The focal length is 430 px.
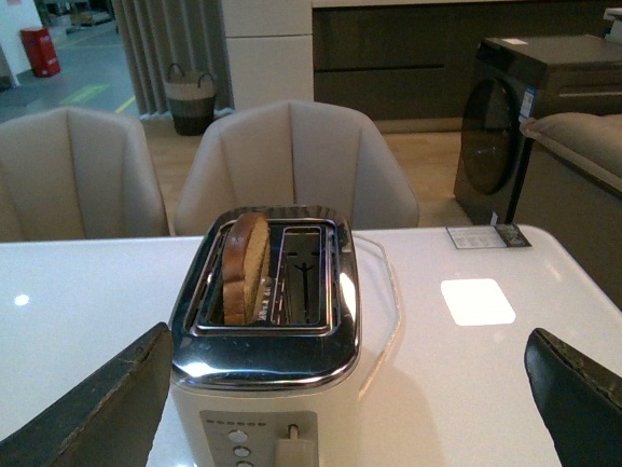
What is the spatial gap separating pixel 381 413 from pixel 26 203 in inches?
35.51

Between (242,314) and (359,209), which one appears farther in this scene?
(359,209)

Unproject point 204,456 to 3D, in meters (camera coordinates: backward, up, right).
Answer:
(-0.330, -0.175, -0.083)

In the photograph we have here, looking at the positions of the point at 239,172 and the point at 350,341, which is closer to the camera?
the point at 350,341

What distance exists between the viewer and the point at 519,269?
68.8cm

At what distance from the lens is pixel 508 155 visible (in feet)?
5.905

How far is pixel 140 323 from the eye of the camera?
1.969 feet

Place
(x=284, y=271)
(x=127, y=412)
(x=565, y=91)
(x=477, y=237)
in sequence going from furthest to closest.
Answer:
(x=565, y=91) → (x=477, y=237) → (x=284, y=271) → (x=127, y=412)

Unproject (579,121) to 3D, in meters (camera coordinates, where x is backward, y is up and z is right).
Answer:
(-1.416, 0.372, 0.889)

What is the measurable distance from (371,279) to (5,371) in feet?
1.656

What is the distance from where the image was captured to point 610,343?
1.816 ft

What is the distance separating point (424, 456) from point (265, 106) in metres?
0.746

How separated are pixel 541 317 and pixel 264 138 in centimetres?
62.2

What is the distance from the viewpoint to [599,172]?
127.1 centimetres

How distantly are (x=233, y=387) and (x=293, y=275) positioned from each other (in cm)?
19.4

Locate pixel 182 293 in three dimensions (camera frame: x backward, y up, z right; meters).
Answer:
(-0.362, -0.051, -0.108)

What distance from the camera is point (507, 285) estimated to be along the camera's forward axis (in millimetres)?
654

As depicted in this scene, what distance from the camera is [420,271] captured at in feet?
2.242

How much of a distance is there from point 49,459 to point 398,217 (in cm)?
83.5

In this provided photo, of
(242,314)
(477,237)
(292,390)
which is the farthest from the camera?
(477,237)

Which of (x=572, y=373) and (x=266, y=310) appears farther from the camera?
(x=266, y=310)

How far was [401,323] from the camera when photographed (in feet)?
1.913

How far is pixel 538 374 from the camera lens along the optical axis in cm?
9.4
